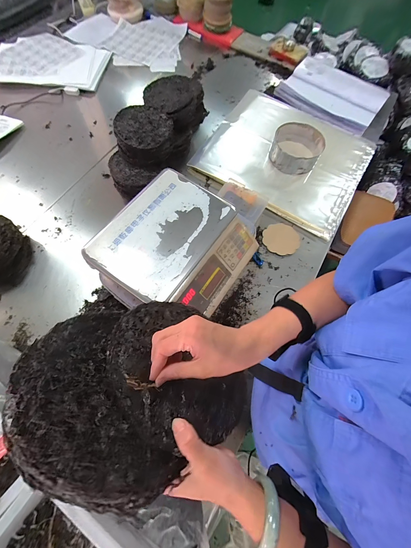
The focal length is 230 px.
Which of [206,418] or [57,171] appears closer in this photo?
[206,418]

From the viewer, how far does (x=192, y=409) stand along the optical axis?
0.28 metres

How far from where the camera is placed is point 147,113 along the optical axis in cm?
84.7

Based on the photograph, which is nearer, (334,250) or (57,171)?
(57,171)

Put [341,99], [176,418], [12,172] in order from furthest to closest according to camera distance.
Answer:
[341,99]
[12,172]
[176,418]

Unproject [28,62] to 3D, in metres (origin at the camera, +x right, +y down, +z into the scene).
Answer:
(-0.889, -1.060, 1.156)

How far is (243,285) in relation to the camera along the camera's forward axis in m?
0.81

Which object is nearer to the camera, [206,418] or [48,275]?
[206,418]

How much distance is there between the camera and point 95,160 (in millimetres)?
1028

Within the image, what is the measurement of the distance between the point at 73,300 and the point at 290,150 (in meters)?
1.12

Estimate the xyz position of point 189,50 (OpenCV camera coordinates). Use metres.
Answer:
(-0.091, -1.306, 1.348)

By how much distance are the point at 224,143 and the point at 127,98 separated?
75.05 inches

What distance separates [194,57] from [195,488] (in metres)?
1.88

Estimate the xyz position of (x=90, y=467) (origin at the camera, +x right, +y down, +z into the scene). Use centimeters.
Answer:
(-10.0, 16.8, 20.0)

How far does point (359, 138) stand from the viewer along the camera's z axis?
3.751 feet

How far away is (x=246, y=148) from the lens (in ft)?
3.40

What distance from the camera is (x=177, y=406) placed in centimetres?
27.4

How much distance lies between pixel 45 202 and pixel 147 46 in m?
1.11

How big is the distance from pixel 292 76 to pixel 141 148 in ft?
3.53

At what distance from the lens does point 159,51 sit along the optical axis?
1.25m

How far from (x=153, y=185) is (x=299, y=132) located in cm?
78.8

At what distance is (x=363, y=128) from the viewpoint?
3.791 ft

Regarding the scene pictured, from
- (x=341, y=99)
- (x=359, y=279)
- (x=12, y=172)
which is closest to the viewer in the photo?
(x=359, y=279)
